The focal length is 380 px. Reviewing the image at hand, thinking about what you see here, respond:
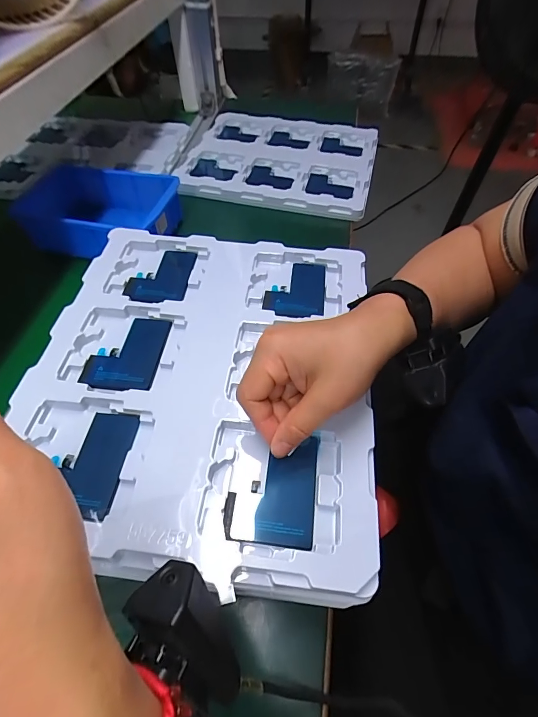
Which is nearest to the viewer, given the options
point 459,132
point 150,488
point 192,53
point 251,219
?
point 150,488

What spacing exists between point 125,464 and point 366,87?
2.620m

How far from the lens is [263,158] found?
0.657 metres

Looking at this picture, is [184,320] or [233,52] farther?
[233,52]

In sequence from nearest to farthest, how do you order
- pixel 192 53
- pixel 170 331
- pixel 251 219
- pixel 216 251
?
pixel 170 331 < pixel 216 251 < pixel 251 219 < pixel 192 53

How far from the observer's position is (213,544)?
0.239 m

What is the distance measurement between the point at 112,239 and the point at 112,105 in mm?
599

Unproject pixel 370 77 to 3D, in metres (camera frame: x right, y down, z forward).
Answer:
(0.585, -1.614, 2.173)

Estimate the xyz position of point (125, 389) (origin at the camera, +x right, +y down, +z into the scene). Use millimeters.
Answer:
(-118, 26, 311)

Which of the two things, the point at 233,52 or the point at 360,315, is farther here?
the point at 233,52

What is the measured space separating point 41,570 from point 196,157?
0.699 meters

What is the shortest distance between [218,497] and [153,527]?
4.6 cm

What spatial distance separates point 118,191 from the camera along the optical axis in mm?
560

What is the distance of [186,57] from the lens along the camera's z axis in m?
0.728

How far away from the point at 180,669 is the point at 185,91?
0.917 meters

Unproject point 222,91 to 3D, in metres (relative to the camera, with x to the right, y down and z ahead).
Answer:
(-0.101, -0.577, 0.818)

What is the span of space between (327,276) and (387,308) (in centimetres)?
14.1

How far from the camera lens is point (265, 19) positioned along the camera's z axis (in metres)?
2.134

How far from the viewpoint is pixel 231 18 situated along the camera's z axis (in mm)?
2107

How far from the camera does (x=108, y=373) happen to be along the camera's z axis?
0.316 meters

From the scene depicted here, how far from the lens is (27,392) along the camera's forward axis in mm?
296

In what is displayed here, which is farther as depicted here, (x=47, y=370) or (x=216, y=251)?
(x=216, y=251)

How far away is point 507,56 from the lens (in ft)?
2.282
